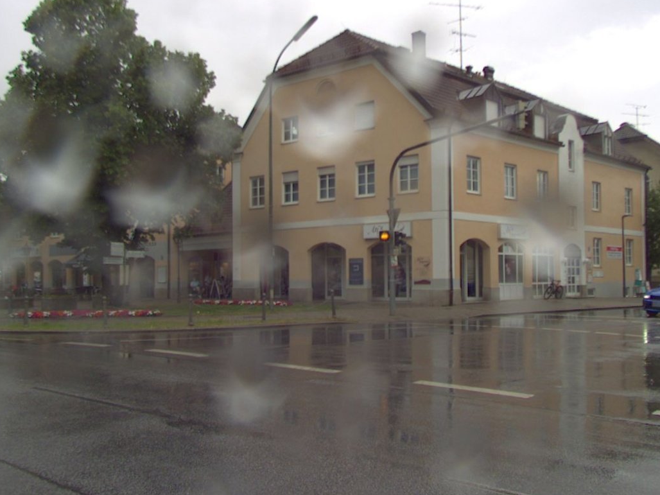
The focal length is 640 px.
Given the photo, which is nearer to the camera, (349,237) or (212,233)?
(349,237)

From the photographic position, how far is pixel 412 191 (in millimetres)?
29124

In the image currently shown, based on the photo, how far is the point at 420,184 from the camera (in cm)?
2832

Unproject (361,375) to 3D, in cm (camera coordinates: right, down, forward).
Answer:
(146, 574, 2955)

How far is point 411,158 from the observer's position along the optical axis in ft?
94.3

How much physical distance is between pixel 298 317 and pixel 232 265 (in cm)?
1670

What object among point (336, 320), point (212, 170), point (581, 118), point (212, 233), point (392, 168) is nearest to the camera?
point (336, 320)

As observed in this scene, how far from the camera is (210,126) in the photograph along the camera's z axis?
25531 mm

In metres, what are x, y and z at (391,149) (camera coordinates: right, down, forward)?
(2.80, -4.33, 29.28)

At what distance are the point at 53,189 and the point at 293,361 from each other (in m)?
14.1

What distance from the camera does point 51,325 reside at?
67.0 ft

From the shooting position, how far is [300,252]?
3208cm

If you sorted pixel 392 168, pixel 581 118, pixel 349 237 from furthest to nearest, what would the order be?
pixel 581 118 → pixel 349 237 → pixel 392 168

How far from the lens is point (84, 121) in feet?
88.8

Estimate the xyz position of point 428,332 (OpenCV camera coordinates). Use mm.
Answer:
(4265, 3585, 27863)

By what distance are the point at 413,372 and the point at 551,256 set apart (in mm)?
10982

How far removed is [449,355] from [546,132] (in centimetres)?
1367

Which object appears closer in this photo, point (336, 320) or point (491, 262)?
point (336, 320)

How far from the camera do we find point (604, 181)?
38104 mm

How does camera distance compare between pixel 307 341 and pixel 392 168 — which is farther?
pixel 307 341

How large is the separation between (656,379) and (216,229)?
29.4 metres

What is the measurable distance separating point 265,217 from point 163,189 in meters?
7.99

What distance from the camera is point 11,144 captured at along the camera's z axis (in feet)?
80.4
